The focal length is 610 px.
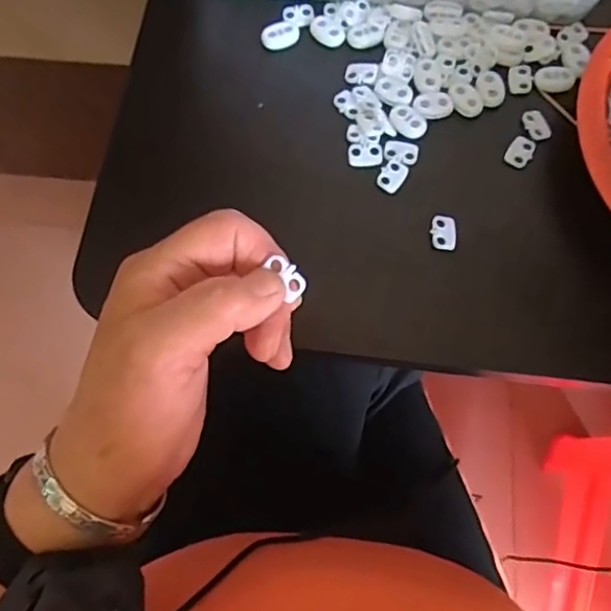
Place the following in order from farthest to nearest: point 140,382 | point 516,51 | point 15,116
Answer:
point 15,116
point 516,51
point 140,382

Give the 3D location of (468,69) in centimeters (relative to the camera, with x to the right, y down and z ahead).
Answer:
(9.4, -13.6, 35.1)

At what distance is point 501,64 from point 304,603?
31.3 centimetres

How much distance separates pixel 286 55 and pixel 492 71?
12.1 cm

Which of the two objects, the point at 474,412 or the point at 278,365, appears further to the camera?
the point at 474,412

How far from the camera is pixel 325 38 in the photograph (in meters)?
0.360

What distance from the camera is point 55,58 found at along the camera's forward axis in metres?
1.522

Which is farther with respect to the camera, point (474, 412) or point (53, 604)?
point (474, 412)

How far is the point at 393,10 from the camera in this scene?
35.8 cm

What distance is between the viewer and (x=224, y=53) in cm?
38.5

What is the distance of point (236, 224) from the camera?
23.5 cm

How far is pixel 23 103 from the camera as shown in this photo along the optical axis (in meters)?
1.547

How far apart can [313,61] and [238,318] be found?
217 millimetres

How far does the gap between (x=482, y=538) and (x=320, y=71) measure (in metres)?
0.367

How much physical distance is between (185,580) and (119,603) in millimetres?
127

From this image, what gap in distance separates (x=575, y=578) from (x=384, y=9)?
0.751 m

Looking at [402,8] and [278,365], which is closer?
[278,365]

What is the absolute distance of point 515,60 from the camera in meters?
0.352

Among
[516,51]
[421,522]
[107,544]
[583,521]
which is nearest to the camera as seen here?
[107,544]

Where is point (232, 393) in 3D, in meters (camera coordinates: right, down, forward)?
(-0.052, 0.063, 0.432)

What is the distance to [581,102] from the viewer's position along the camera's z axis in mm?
317

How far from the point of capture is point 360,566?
342mm

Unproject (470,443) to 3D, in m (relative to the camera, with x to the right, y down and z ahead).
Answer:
(0.271, 0.226, 1.000)
